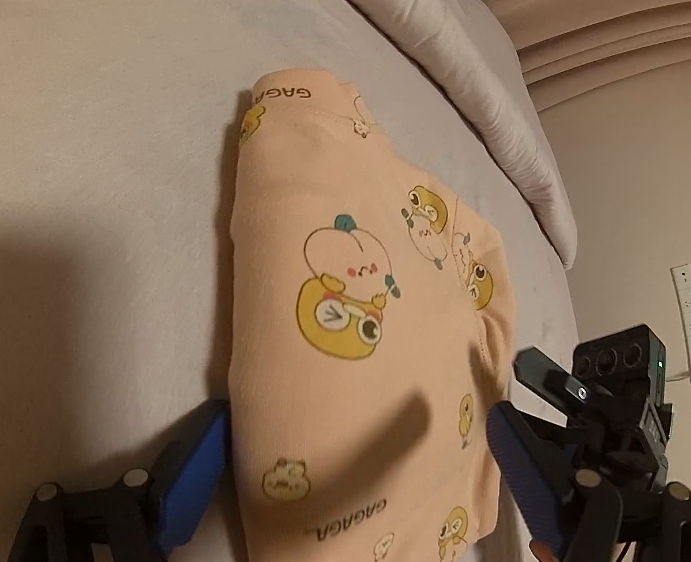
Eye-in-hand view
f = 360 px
> Tell me which of the spot at (x=453, y=515) and the spot at (x=140, y=208) sits nearer to the lens. Answer in a sentence.
The spot at (x=140, y=208) is nearer the lens.
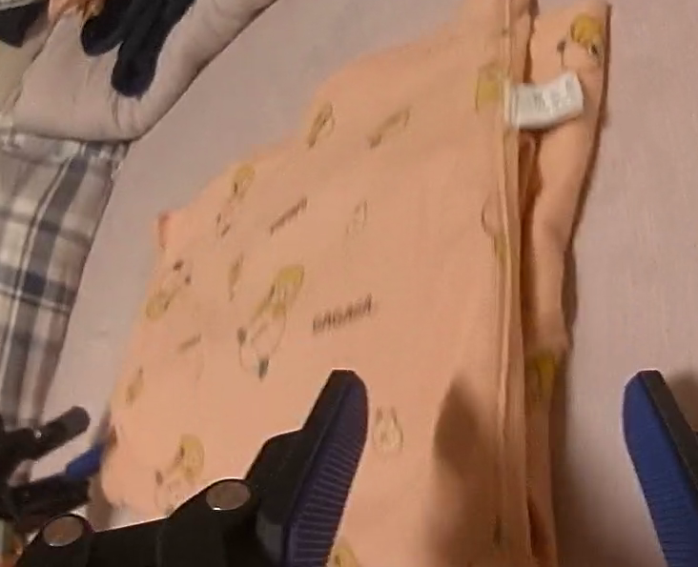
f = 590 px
> Tell me which of the spot at (x=326, y=266) and the spot at (x=669, y=343) sits nearer to the lens. Answer in a sentence.
The spot at (x=669, y=343) is nearer the lens.
